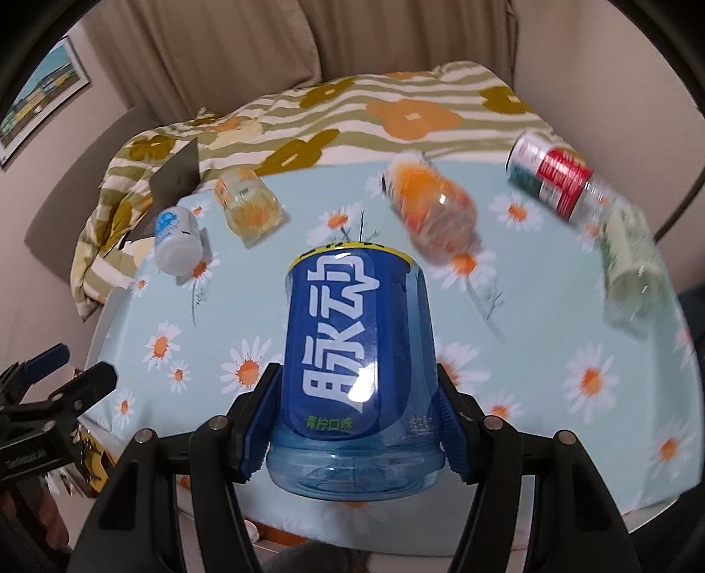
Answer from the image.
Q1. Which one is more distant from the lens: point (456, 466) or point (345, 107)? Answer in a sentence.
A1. It's point (345, 107).

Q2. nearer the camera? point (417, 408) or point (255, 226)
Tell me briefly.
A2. Point (417, 408).

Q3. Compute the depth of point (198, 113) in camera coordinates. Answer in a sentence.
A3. The camera is 120.3 cm from point (198, 113).

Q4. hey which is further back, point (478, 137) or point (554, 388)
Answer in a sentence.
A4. Point (478, 137) lies farther out.

